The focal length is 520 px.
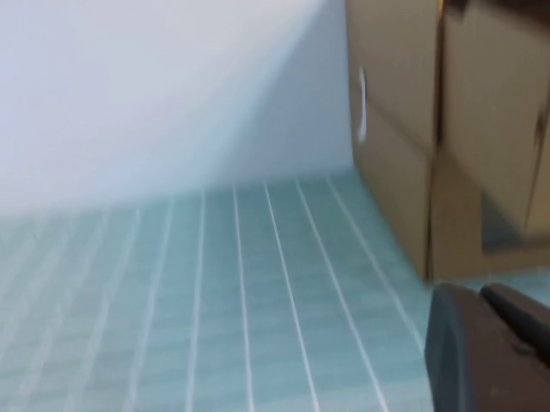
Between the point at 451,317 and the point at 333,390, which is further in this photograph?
the point at 333,390

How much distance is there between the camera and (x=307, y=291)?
0.49 metres

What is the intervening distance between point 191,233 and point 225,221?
4.5 cm

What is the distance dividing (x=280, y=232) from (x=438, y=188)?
0.22 meters

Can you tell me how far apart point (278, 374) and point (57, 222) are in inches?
17.52

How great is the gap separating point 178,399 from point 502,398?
0.35 meters

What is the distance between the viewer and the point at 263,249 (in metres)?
0.57

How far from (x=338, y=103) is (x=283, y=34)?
0.381 ft

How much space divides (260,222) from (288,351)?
0.23 m

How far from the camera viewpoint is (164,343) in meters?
0.45

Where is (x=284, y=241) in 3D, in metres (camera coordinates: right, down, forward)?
(0.008, 0.034, 0.581)

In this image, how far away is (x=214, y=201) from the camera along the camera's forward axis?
0.71 meters

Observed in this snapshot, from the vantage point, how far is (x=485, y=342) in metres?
0.09

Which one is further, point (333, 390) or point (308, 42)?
point (308, 42)

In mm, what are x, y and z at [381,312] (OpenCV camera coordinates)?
(89, 86, 446)

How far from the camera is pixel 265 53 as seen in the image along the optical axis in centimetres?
66.8

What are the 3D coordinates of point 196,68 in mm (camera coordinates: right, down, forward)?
(-102, -182, 665)

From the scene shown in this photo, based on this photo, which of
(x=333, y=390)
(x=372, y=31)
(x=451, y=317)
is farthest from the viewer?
(x=372, y=31)

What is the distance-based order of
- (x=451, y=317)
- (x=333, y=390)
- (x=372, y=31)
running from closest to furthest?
(x=451, y=317)
(x=333, y=390)
(x=372, y=31)

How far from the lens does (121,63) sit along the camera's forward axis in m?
0.65

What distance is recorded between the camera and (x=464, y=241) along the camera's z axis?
17.72 inches

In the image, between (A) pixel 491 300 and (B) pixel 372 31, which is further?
(B) pixel 372 31

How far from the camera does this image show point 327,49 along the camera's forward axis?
67.4 centimetres
